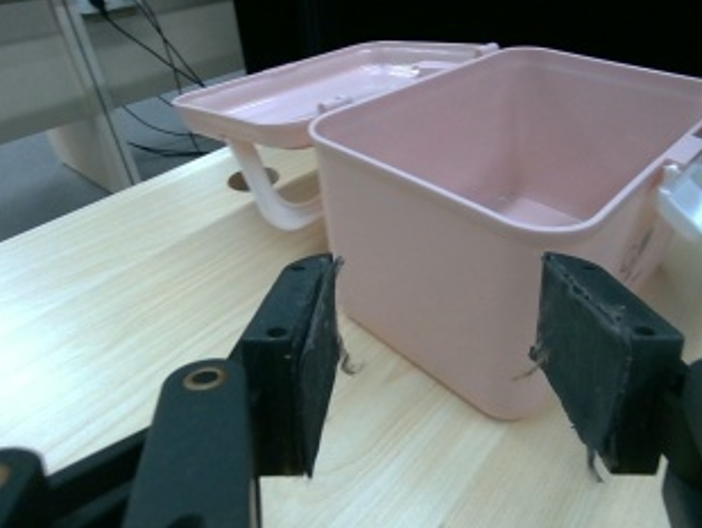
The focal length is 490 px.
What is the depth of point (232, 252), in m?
0.381
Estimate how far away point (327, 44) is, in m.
1.393
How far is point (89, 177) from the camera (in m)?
1.763
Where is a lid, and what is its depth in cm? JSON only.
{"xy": [286, 105], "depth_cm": 38.8}
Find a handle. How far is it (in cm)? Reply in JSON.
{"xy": [290, 216], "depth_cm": 34.2}
